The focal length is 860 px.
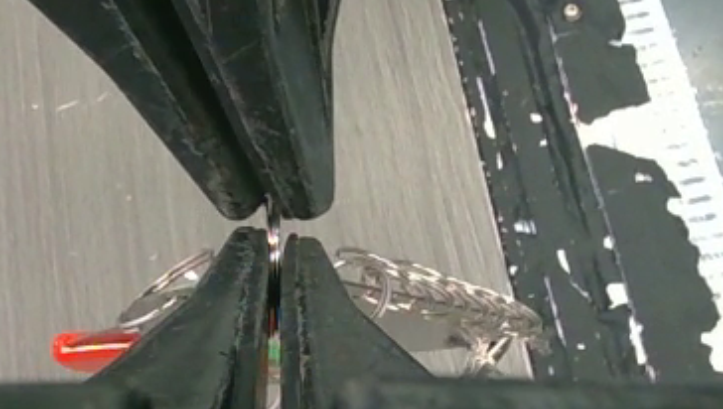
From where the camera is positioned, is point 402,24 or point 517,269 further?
point 402,24

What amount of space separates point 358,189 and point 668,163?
182mm

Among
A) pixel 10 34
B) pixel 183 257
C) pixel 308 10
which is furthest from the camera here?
pixel 10 34

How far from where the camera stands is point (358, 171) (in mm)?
541

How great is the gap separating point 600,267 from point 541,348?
0.058 m

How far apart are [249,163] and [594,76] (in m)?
0.435

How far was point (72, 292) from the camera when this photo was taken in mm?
546

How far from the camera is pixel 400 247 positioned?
1.725 ft

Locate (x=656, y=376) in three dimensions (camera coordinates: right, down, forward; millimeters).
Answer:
(158, 92, 487)

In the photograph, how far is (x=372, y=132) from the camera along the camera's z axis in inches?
21.51

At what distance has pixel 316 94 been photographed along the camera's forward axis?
135 mm

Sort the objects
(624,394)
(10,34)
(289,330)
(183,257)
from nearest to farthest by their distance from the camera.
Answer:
(624,394), (289,330), (183,257), (10,34)

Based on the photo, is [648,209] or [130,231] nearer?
[648,209]

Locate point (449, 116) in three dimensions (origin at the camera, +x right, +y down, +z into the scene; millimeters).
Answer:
(54, -56, 542)

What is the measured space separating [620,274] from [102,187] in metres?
0.328

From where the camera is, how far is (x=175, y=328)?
0.321 feet

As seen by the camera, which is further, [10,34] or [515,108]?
[10,34]

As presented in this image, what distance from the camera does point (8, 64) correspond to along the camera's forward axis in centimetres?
59.6

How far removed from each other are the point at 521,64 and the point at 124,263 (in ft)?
0.926

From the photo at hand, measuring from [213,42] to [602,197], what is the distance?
433mm

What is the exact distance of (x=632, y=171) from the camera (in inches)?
20.30

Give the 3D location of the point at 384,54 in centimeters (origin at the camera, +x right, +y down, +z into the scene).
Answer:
(1.4, -9.8, 55.8)

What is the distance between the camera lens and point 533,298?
50.8cm
